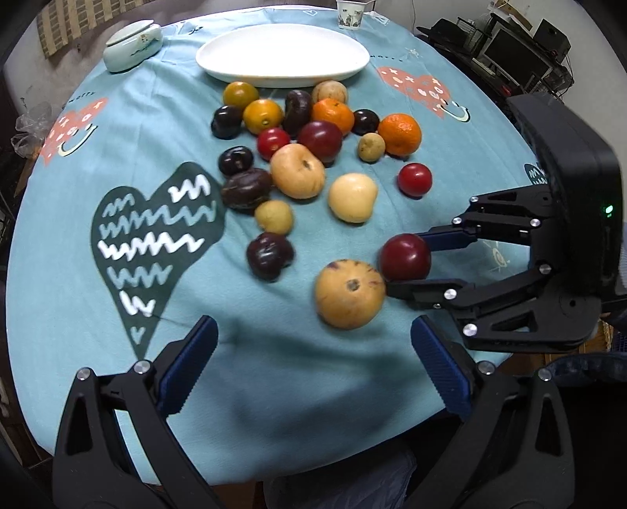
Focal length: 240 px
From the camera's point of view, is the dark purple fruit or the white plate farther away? the white plate
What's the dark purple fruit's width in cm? ~3.3 cm
